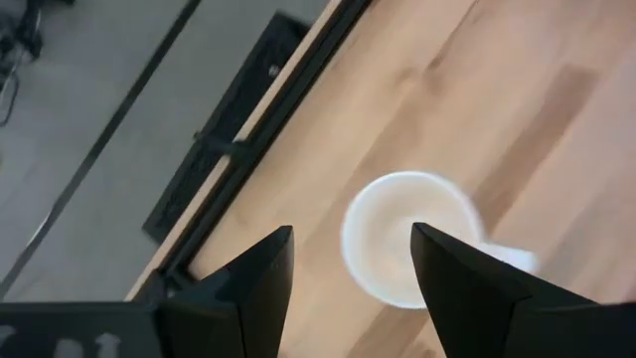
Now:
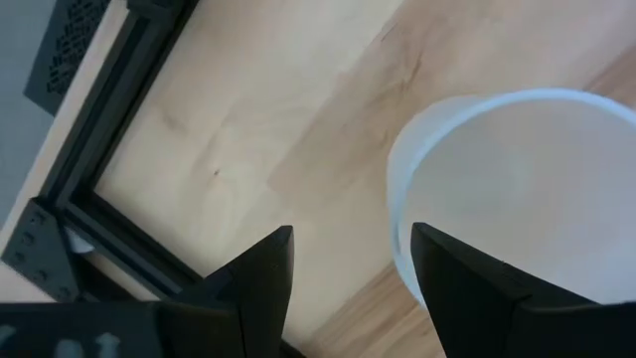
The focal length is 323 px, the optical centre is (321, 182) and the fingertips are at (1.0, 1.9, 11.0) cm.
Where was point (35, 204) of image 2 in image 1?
[155, 272]
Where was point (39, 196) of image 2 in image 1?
[158, 267]
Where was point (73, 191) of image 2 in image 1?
[176, 265]
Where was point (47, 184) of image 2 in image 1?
[163, 261]
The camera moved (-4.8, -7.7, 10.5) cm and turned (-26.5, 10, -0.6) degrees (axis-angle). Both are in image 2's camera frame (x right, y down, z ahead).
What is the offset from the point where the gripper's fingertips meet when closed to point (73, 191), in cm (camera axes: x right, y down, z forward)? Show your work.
Match in image 1: (176, 265)
Lens distortion: small
Without the rotation = (176, 265) rotated by (26.5, -10, 0.6) degrees = (103, 111)
Disparity in y = 111 − 191 = -80 px
Pixels from centre = 111 − 182 = -71 px
Depth = (focal length × move down − pixels from centre × move ahead) / disparity = (323 × (-7.7) − (-71) × 10.5) / (-80) = (-2487.1 − (-745.5)) / (-80) = -1741.6 / (-80) = 21.8 cm
Right of the camera ≈ -17.0 cm
Down from the camera ≈ 0.6 cm
From the fingertips = (right, down, depth) − fingertips = (-17.0, 0.6, 21.8) − (1.0, 1.9, 11.0) = (-18.0, -1.3, 10.8) cm
Between the fingers? no
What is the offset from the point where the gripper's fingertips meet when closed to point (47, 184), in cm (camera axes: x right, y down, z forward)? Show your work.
Match in image 1: (163, 261)
Lens distortion: small
Without the rotation = (163, 261) rotated by (26.5, -10, 0.6) degrees = (86, 107)
Disparity in y = 107 − 184 = -77 px
Pixels from centre = 107 − 182 = -75 px
Depth = (focal length × move down − pixels from centre × move ahead) / disparity = (323 × (-7.7) − (-75) × 10.5) / (-77) = (-2487.1 − (-787.5)) / (-77) = -1699.6 / (-77) = 22.1 cm
Right of the camera ≈ -19.0 cm
Down from the camera ≈ 0.2 cm
From the fingertips = (right, down, depth) − fingertips = (-19.0, 0.2, 22.1) − (1.0, 1.9, 11.0) = (-20.0, -1.7, 11.1) cm
Between the fingers? no
